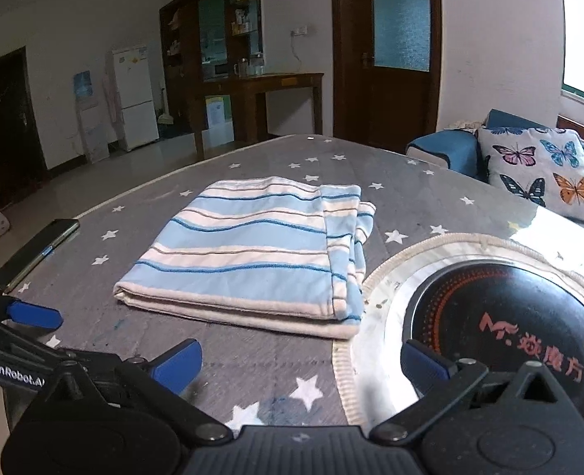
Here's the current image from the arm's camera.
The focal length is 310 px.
> Checking: how far is the point at <245, 184> from my camera right now? Use cm.
38.9
> Checking: how far is the point at <288, 240> from my camera right now? Use cm.
27.3
> Checking: how far is the point at <300, 396> from my camera right now? Use cm.
17.2
> Checking: how far is the point at <559, 324> from my camera right now? Use cm.
19.7
